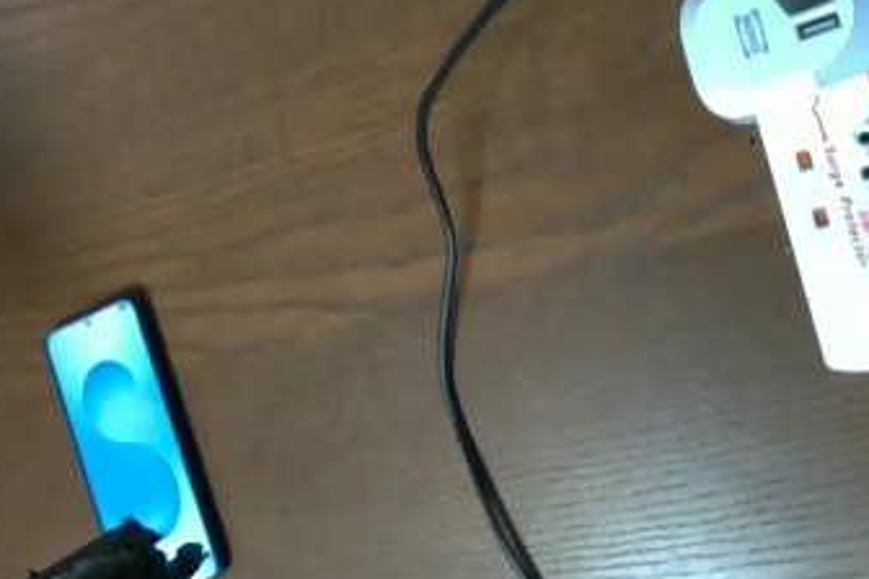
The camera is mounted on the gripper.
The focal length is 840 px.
The depth of the phone @ [107, 352] is 0.45 metres.
Judging from the image, the phone @ [107, 352] is about 0.14 metres long.
